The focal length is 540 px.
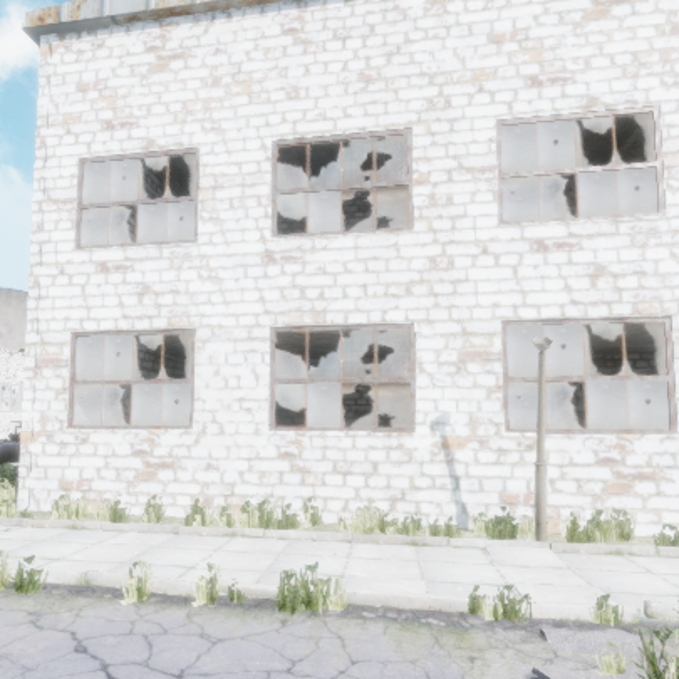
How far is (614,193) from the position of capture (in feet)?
66.4

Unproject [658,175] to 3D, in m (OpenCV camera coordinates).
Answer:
(5.81, -2.98, 10.81)

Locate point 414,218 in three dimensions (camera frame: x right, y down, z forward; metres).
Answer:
(1.43, -2.35, 11.05)

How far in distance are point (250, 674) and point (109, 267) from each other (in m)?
9.71

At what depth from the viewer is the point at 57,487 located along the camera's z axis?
1082 cm

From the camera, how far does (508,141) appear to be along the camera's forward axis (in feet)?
62.7

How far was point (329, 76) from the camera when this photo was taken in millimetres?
11710

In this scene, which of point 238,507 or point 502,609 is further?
point 238,507

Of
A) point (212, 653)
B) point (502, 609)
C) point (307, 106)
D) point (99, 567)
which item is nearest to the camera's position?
point (212, 653)

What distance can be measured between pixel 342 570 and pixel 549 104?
9526 millimetres

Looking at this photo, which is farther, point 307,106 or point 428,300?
point 307,106

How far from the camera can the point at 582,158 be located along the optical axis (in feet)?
66.4

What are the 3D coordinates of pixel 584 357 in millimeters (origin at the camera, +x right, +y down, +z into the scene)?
(8316, 725, 19420)

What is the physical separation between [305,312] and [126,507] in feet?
16.9

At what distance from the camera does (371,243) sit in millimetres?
11052

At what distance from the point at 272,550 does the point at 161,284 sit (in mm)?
6250

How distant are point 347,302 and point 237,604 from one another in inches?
260

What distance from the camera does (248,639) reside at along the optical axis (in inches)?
179

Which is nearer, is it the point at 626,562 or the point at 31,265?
the point at 626,562

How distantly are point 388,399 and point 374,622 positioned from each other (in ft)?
48.3

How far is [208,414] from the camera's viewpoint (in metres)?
10.8

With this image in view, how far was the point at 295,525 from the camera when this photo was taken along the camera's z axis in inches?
360

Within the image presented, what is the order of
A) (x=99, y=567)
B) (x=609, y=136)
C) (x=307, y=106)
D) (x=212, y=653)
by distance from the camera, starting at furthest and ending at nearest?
(x=609, y=136) → (x=307, y=106) → (x=99, y=567) → (x=212, y=653)
